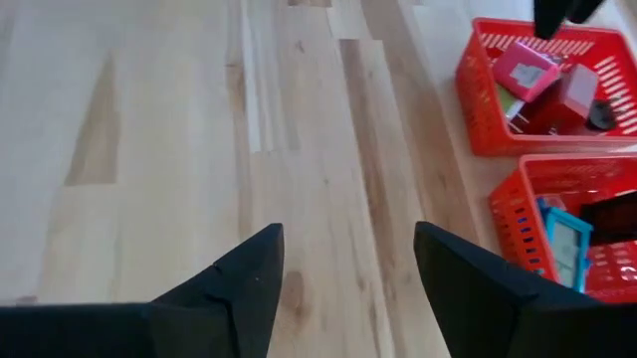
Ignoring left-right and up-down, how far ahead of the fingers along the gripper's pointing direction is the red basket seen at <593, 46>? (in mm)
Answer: 229mm
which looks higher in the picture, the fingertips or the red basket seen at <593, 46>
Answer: the red basket seen at <593, 46>
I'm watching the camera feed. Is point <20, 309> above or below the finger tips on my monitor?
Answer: below
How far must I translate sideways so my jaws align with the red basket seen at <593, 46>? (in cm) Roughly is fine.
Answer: right: 24cm
